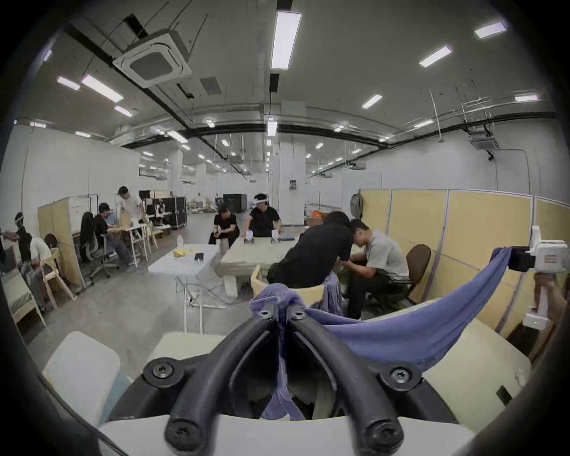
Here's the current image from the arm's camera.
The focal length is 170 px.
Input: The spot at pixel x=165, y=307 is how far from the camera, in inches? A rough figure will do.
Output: 59
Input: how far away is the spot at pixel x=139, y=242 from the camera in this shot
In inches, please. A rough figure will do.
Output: 103
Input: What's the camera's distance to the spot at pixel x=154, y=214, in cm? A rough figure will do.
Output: 445
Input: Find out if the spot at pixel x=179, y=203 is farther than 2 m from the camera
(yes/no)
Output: yes
